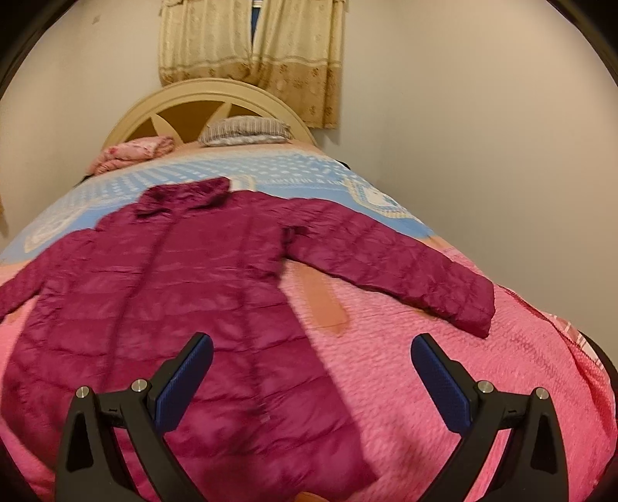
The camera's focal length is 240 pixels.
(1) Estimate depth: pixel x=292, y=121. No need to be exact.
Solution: 1533 mm
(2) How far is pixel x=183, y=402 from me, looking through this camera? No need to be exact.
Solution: 72 mm
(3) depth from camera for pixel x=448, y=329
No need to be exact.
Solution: 234 mm
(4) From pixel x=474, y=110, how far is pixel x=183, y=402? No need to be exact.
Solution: 1424 mm
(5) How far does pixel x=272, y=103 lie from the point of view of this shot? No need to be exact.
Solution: 1425 mm
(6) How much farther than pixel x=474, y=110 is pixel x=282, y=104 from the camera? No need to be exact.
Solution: 646 mm
